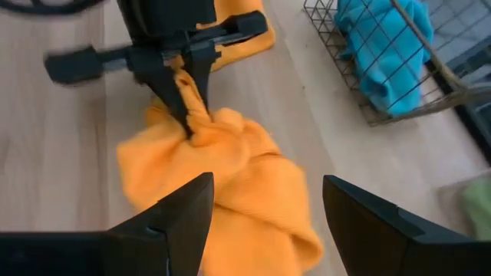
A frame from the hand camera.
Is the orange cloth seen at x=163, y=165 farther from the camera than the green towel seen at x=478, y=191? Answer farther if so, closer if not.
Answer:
closer
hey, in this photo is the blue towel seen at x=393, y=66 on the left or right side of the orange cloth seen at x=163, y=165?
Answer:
right
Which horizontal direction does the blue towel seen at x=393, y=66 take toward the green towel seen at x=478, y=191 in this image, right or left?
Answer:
right
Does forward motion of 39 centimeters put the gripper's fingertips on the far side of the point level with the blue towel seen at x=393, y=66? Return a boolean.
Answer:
true
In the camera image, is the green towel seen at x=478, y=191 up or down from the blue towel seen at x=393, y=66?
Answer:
down
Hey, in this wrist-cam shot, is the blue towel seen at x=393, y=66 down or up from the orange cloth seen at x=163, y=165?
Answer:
up
